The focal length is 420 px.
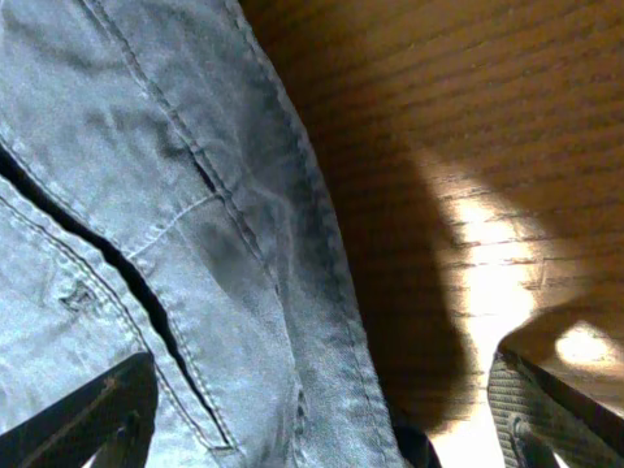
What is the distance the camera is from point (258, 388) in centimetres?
12.7

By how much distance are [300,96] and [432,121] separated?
3.0 cm

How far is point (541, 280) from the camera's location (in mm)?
83

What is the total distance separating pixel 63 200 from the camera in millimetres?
130

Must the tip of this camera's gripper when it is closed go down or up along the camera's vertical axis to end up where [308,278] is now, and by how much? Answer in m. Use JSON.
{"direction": "up", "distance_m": 0.024}

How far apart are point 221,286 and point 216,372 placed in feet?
0.106

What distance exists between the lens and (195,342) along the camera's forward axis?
130 mm

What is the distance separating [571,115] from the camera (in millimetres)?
70

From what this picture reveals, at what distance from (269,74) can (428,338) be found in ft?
0.232

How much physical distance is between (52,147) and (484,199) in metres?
0.118

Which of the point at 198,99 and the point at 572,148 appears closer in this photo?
the point at 572,148

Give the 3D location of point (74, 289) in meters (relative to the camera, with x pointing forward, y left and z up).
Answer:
(0.142, 0.079, -0.019)

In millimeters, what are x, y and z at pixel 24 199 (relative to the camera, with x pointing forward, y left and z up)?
(137, 93, 11)

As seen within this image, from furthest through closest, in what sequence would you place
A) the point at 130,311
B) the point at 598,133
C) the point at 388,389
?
the point at 130,311, the point at 388,389, the point at 598,133

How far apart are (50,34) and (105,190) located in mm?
42

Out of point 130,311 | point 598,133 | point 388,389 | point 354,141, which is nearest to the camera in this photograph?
point 598,133

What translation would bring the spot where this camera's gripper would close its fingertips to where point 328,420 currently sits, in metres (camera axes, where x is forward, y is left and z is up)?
(0.009, -0.002, -0.012)

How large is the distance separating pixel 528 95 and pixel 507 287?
0.038 m

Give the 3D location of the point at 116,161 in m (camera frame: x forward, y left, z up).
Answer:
(0.115, 0.053, 0.020)

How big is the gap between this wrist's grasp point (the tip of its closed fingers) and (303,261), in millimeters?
28

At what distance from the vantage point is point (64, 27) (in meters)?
0.106

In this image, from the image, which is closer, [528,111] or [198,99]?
[528,111]

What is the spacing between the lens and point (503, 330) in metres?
0.091

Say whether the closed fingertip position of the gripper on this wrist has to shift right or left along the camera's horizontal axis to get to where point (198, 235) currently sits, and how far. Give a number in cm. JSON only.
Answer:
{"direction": "left", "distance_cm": 3.2}

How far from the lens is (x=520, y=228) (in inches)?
3.19

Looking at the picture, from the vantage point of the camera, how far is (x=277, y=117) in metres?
0.092

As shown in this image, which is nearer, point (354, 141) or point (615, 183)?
point (615, 183)
